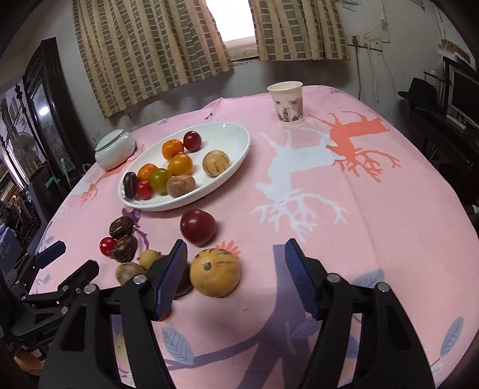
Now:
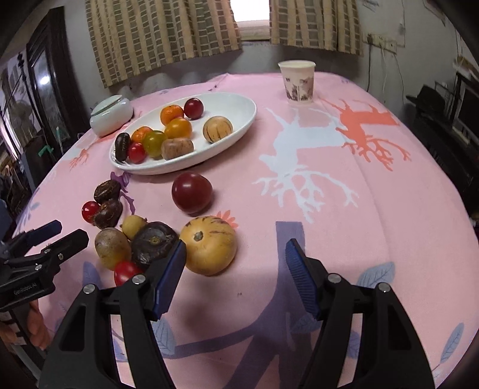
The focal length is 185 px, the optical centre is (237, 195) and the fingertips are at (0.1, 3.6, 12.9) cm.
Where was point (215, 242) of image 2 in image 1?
[221, 271]
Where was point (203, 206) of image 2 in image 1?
[209, 238]
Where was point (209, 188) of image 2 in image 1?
[212, 222]
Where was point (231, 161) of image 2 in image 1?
[231, 192]
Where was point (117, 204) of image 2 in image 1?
[132, 239]
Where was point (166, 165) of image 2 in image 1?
[173, 202]
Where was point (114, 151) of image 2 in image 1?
[123, 189]
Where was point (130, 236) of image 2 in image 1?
[147, 268]
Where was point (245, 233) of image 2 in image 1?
[247, 258]
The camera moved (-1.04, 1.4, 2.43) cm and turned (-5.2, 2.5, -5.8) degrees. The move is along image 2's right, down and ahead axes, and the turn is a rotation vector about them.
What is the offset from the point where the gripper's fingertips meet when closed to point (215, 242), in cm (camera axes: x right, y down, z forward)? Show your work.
Same point in image 1: (221, 271)
Lens distortion: small
Without the rotation = (221, 271) rotated by (5.2, -2.5, 5.8) degrees = (207, 250)
Parallax in x = 207 - 215 = -8 px, too small to triangulate
Depth by eye ≈ 12.2 cm
Right of the camera = (x - centre x) * depth / focal length = (215 - 237) * 12.2 / 185 = -1.5 cm
Down from the camera = (y - centre y) * depth / focal length = (242 - 195) * 12.2 / 185 = 3.1 cm
From the fingertips = (right, down, depth) - fingertips = (-1.5, 3.1, 12.2) - (0.1, 3.6, 12.9) = (-1.6, -0.5, -0.7) cm
Is that point where the fingertips would close? yes
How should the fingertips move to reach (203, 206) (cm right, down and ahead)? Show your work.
Same point in image 1: (209, 238)
Lens distortion: small
Without the rotation = (209, 238) rotated by (5.2, -2.5, 5.8) degrees = (198, 218)
Parallax in y = 218 - 206 = 12 px
Pixels from centre = 218 - 195 = 23 px
Depth = (focal length * move down - pixels from centre * move ahead) / parallax = (185 * 1.4 - 23 * 2.43) / 12 = (259 - 55.89) / 12 = 203.11 / 12 = 16.9 cm
Right of the camera = (x - centre x) * depth / focal length = (203 - 237) * 16.9 / 185 = -3.1 cm
Down from the camera = (y - centre y) * depth / focal length = (206 - 195) * 16.9 / 185 = 1.0 cm
From the fingertips = (right, down, depth) - fingertips = (-3.1, 1.0, 16.9) - (0.1, 3.6, 12.9) = (-3.2, -2.6, 4.0) cm
Is that point where the fingertips would close? no
